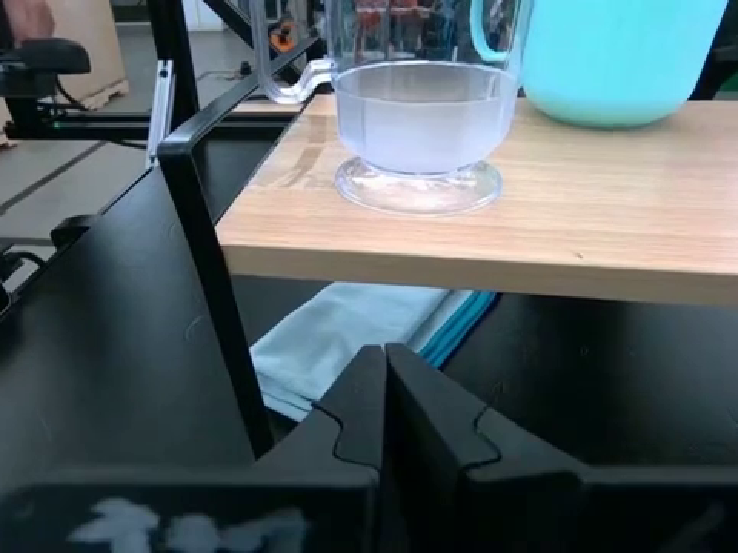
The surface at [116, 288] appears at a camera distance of 393 mm.
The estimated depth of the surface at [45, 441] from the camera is 272 mm.
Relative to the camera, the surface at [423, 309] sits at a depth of 366 mm.
